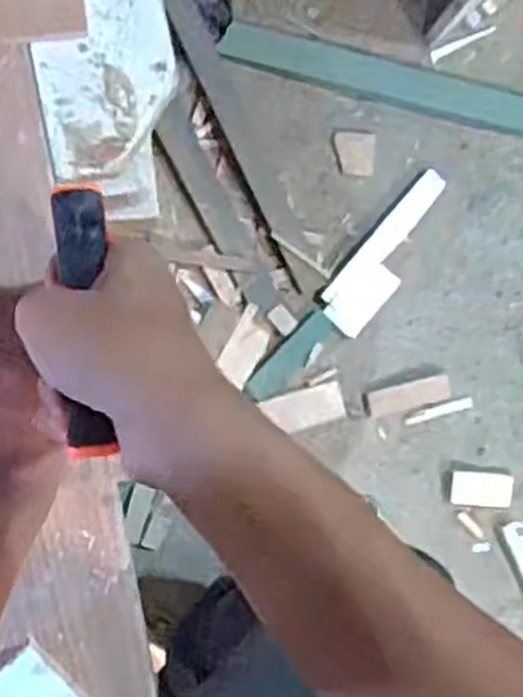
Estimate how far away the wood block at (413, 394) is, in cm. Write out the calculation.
Edges: (367, 407), (450, 386)
Actual size ≈ 13.4 cm
Size in pixels = sqrt((450 - 367)^2 + (407 - 386)^2) = 86 px
Focal length ≈ 850 px
Depth = focal length * actual size / size in pixels = 850 * 13.4 / 86 = 132.4 cm
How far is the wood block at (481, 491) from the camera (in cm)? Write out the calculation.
Edges: (449, 487), (513, 491)
Actual size ≈ 10.1 cm
Size in pixels = sqrt((513 - 449)^2 + (491 - 487)^2) = 64 px
Depth = focal length * actual size / size in pixels = 850 * 10.1 / 64 = 134.1 cm
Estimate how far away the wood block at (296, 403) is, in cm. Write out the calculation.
Edges: (265, 415), (341, 391)
Actual size ≈ 12.3 cm
Size in pixels = sqrt((341 - 265)^2 + (415 - 391)^2) = 80 px
Depth = focal length * actual size / size in pixels = 850 * 12.3 / 80 = 130.7 cm
